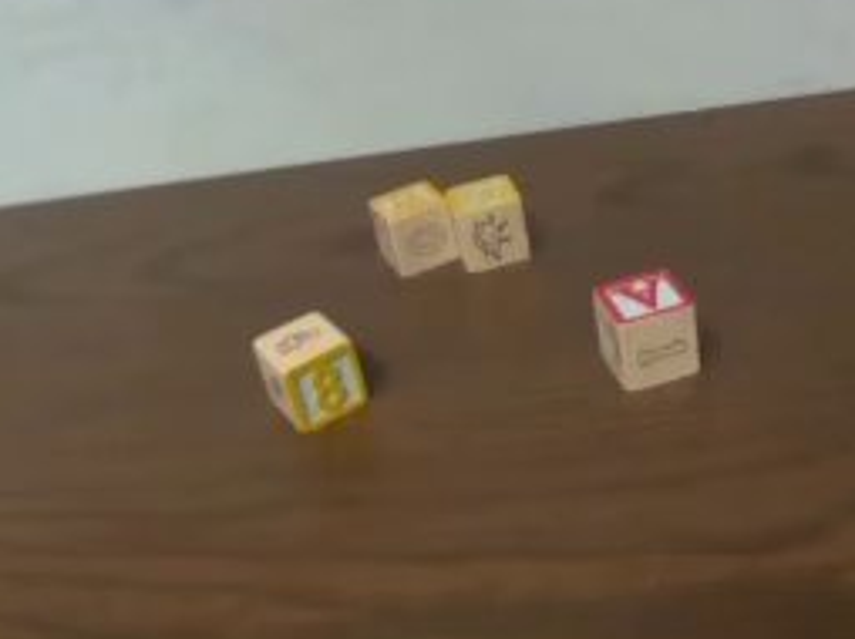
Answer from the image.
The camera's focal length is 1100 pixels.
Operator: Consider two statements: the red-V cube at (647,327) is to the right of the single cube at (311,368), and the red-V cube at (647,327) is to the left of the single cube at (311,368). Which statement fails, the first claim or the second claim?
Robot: The second claim.
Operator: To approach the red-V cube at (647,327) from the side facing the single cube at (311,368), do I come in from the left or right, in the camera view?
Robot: Left.
